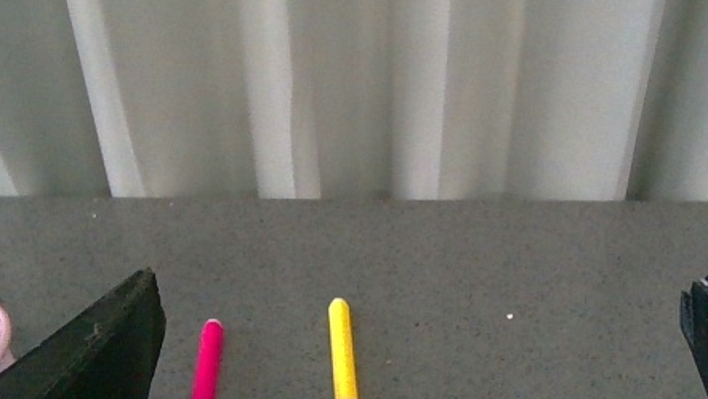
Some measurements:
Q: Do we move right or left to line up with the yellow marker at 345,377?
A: Left.
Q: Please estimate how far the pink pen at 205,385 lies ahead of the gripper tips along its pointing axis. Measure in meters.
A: Approx. 0.215 m.
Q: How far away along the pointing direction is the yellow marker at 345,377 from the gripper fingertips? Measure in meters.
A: Looks like 0.223 m.
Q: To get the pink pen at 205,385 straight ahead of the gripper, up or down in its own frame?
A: Go down.
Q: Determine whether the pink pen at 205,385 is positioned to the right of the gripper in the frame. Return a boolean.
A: false
